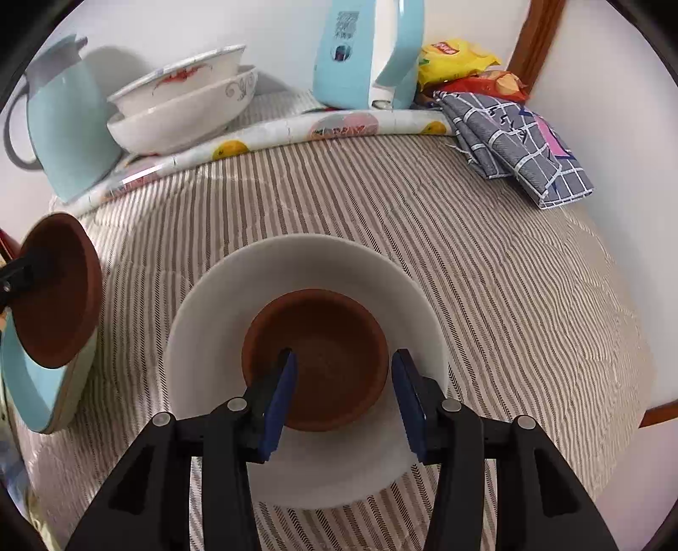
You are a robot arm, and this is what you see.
Tell me the distance between the camera and the white bowl near x=212, y=322. Use cm. Leave out the unit.
11.3
What's the camera depth reading for the surface at x=148, y=215? Use cm. Leave out the unit.
19.3
Does the surface at x=268, y=436 appear closer to the camera than the surface at x=311, y=103 in this picture?
Yes.
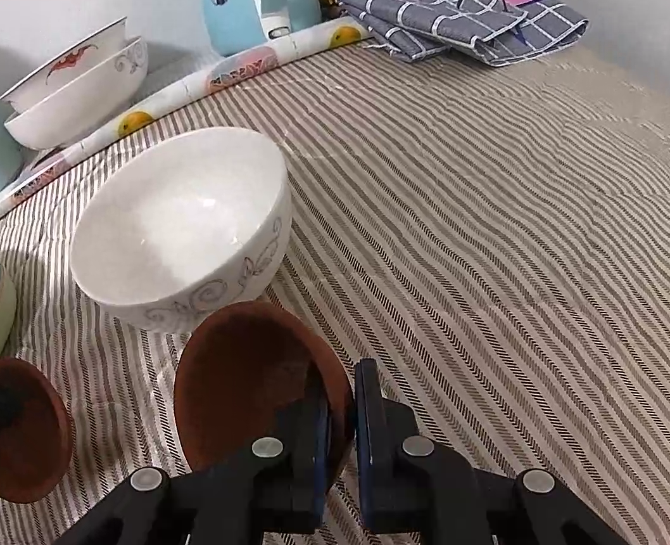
Tell me the distance between the camera and the folded checked cloth near x=461, y=11. Use cm. Leave out the unit.
34.6
What's the camera depth reading for the surface at x=199, y=307? Use cm. Leave out the unit.
15.4
Does the surface at x=256, y=20 appear closer to the camera than the surface at x=631, y=312 in this picture?
No.
